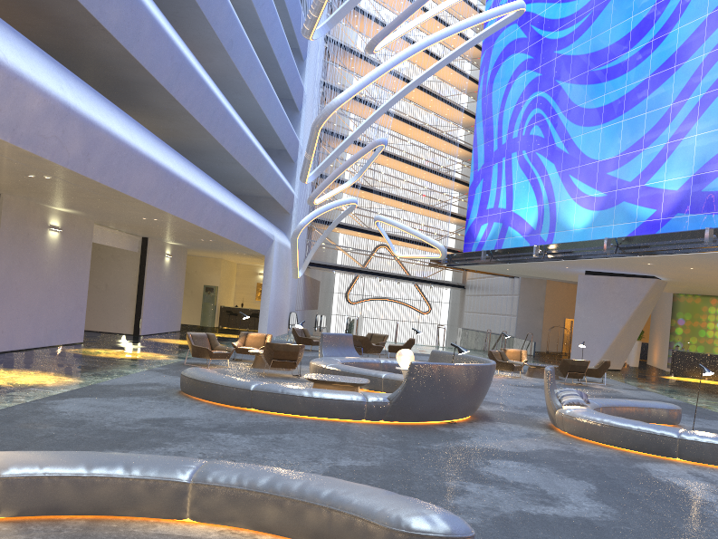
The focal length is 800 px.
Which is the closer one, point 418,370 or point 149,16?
point 418,370

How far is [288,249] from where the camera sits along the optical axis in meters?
38.1

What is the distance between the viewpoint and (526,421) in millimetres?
13871

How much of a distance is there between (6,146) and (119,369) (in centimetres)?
676

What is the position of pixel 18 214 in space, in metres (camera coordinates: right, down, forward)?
(-7.60, -1.23, 18.07)

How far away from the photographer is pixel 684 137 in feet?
85.3

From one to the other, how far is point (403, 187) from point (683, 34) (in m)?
28.3

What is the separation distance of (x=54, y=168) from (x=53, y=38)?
5681mm

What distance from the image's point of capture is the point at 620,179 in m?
29.2

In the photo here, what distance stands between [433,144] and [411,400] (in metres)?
49.0

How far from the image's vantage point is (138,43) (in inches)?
594

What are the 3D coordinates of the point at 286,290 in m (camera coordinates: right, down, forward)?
(-3.49, 1.01, 38.77)

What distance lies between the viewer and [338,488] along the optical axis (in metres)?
5.76

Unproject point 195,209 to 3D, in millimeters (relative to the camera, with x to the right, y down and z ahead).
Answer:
(-4107, -1491, 20253)

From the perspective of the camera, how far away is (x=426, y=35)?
5513 cm

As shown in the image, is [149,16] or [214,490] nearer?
[214,490]

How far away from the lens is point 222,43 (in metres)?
22.4

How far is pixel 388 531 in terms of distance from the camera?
5.14 metres

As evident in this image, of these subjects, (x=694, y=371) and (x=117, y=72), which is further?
(x=694, y=371)

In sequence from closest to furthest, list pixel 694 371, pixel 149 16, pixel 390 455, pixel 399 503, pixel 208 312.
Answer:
1. pixel 399 503
2. pixel 390 455
3. pixel 149 16
4. pixel 694 371
5. pixel 208 312

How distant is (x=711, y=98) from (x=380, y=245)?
120ft

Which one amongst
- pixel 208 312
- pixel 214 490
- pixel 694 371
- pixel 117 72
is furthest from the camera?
pixel 208 312

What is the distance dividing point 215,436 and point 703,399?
17315mm
